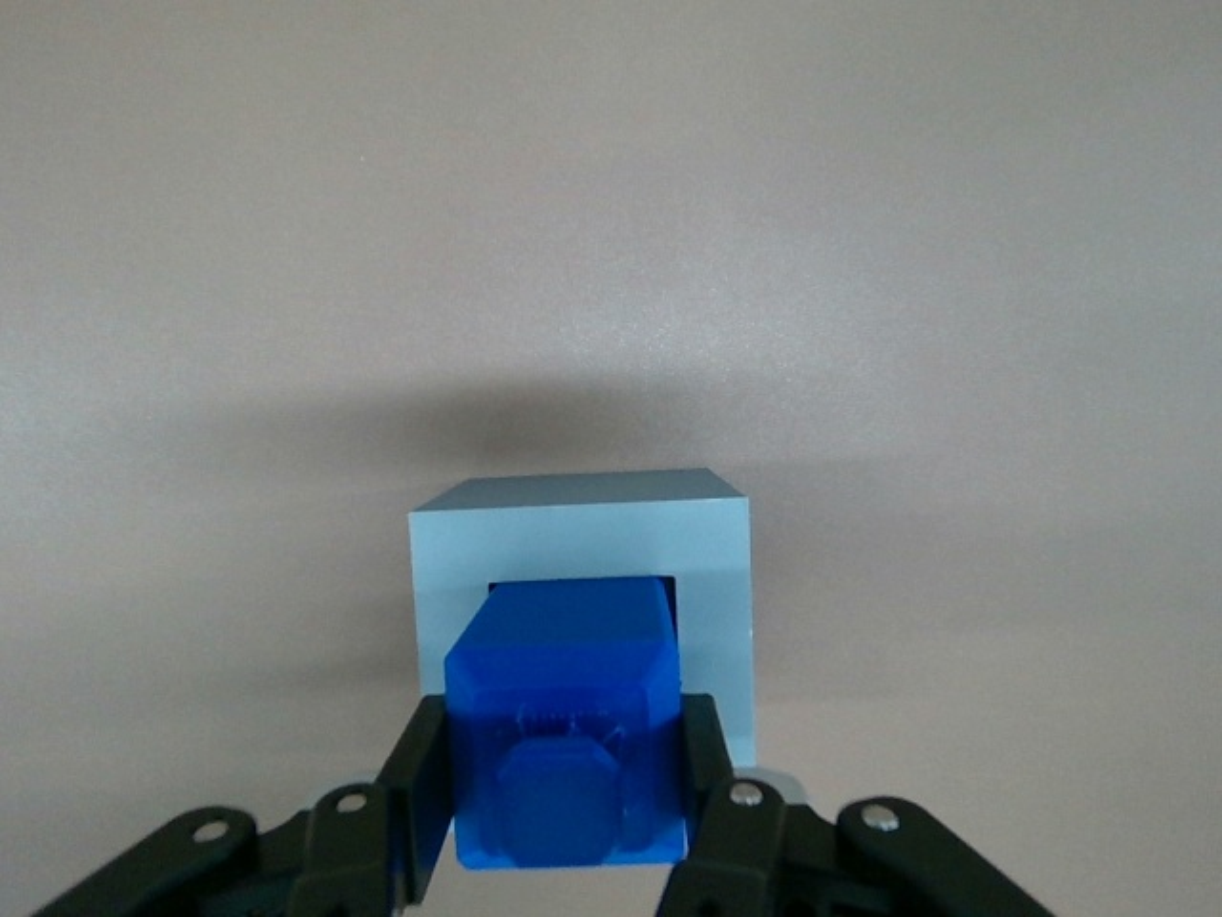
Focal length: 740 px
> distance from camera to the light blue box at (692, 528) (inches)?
About 7.8 inches.
